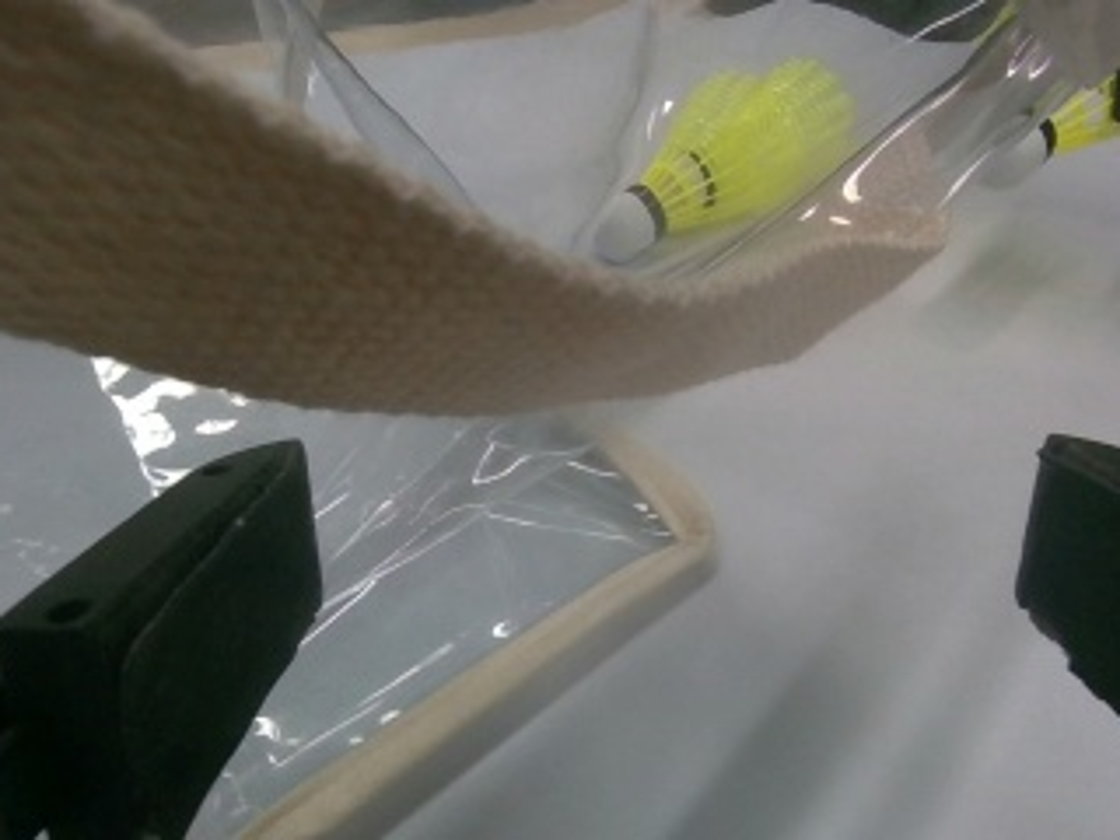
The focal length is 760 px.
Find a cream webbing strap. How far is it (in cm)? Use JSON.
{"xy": [103, 208], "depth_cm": 4.3}
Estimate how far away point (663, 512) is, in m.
0.198
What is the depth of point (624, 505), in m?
0.198
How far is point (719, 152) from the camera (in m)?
0.287
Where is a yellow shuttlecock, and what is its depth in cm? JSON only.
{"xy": [757, 131], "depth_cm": 28.9}
